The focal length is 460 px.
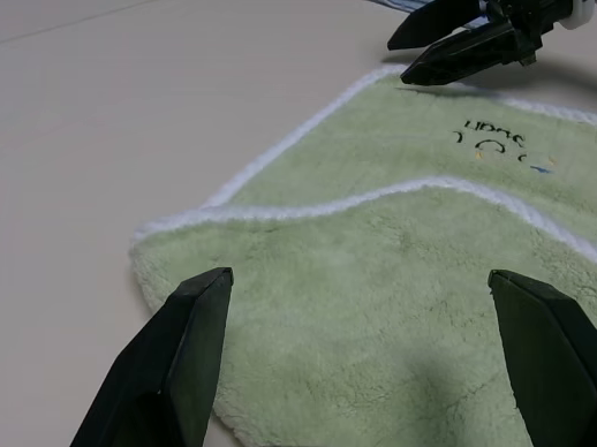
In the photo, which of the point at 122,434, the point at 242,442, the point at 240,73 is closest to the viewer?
the point at 122,434

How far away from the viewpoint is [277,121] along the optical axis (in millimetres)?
271

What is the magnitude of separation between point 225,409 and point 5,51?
12.26 inches

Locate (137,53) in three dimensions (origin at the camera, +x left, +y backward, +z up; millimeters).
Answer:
(114, -331, 121)

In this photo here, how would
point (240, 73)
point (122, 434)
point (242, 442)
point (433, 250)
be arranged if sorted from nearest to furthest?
1. point (122, 434)
2. point (242, 442)
3. point (433, 250)
4. point (240, 73)

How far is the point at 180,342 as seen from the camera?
0.082 meters

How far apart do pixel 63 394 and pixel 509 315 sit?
141mm

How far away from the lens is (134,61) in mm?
322

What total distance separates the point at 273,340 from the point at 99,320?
0.066m

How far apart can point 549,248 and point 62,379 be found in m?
0.213

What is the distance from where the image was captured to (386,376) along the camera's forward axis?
0.166m

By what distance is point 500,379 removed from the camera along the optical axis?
16.6cm

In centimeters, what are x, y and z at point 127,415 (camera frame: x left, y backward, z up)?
(2.6, -6.9, -2.9)

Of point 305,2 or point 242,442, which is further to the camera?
point 305,2

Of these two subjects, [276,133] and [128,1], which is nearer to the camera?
[276,133]

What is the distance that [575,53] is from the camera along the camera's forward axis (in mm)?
354

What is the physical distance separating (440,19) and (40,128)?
0.280 meters

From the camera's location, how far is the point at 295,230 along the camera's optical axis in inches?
8.05

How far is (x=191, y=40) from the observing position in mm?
346

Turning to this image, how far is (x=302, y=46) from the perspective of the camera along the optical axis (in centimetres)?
34.3

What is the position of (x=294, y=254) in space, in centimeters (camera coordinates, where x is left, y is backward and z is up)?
(0.2, -19.6, -1.3)

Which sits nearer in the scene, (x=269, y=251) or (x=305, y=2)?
(x=269, y=251)

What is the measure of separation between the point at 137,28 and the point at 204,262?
25.4 centimetres
